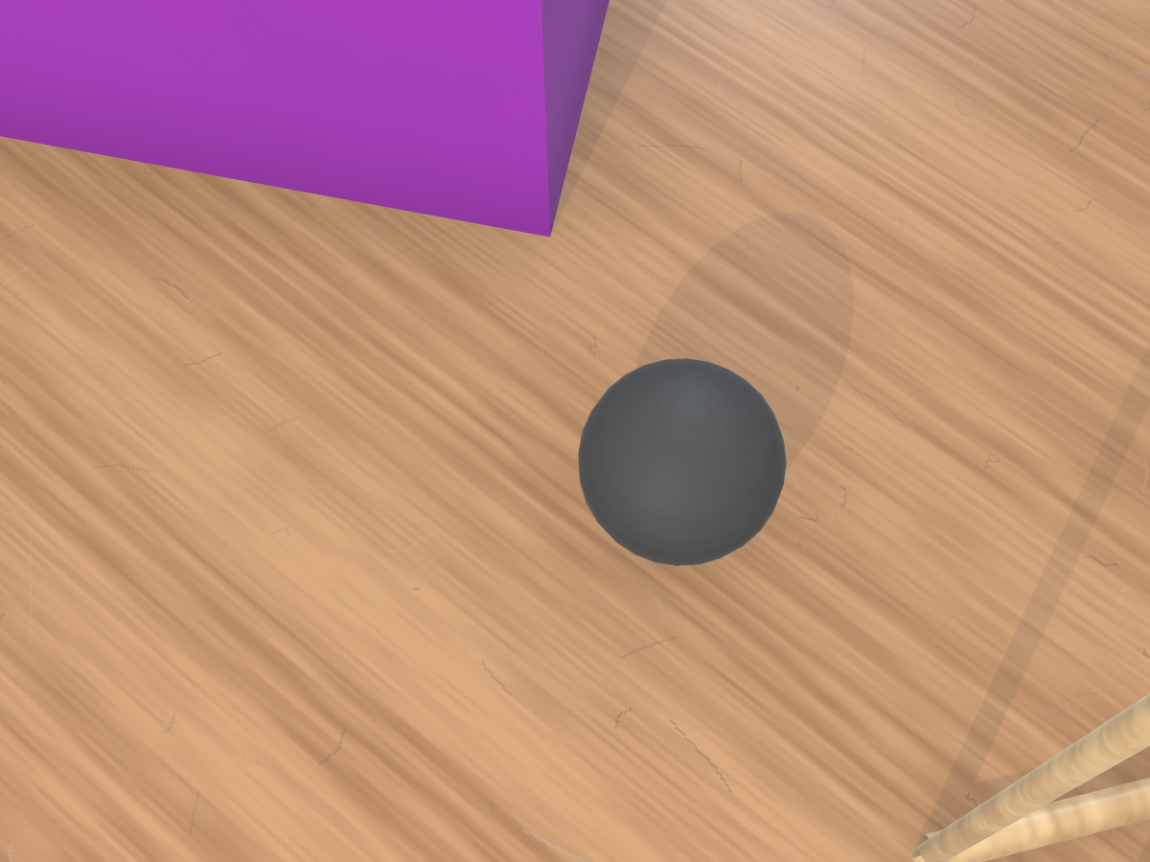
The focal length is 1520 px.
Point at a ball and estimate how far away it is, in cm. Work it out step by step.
Location: (681, 462)
Endpoints: (579, 462), (786, 462)
Size in the image = 786 - 579 = 207 px
Physical size ≈ 3.9 cm
Depth = focal length × physical size / size in the image = 1520 × 3.9 / 207 = 28.6 cm
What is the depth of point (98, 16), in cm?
29.3
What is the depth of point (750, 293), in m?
0.329
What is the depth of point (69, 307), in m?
0.328
